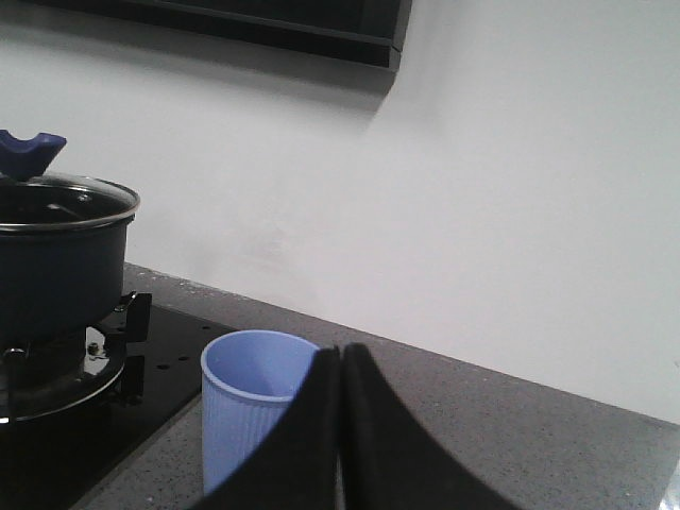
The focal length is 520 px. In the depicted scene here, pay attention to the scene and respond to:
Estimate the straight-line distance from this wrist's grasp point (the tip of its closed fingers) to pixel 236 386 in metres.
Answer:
0.235

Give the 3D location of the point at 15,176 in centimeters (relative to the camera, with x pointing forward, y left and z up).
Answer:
(38.8, 24.3, 5.0)

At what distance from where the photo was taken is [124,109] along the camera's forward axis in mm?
644

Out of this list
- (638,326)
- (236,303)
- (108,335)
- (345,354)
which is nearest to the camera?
(345,354)

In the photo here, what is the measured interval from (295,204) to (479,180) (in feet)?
0.691

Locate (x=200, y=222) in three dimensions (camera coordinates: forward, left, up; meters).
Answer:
(0.654, 0.181, 0.027)

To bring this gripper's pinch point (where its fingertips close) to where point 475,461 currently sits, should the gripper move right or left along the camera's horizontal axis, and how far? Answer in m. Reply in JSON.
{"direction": "right", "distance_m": 0.109}

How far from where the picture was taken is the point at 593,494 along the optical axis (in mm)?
425

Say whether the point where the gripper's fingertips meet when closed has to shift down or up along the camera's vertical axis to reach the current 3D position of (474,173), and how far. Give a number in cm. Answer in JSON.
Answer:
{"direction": "up", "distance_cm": 10.6}

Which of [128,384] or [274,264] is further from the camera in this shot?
[274,264]

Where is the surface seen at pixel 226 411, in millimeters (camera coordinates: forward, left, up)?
(293, 66, -94)

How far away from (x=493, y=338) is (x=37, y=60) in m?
0.655

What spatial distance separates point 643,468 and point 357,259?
1.123 ft

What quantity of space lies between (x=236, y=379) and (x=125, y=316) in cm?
20.5

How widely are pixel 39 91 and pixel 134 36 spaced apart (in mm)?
158

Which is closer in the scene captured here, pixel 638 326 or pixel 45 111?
pixel 638 326

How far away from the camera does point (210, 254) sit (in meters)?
0.662

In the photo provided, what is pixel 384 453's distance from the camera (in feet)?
0.237

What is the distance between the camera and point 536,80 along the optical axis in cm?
51.7

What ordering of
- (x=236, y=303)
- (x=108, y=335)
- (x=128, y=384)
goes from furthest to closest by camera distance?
(x=236, y=303) > (x=108, y=335) > (x=128, y=384)

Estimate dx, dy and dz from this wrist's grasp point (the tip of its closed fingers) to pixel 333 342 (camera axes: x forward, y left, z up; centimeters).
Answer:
(46.8, 1.3, -7.9)

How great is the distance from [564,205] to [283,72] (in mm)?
334

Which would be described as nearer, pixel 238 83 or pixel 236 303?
pixel 238 83

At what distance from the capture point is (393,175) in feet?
1.885

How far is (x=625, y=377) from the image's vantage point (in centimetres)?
56.7

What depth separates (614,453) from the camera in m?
0.487

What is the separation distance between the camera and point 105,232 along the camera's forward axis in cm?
38.5
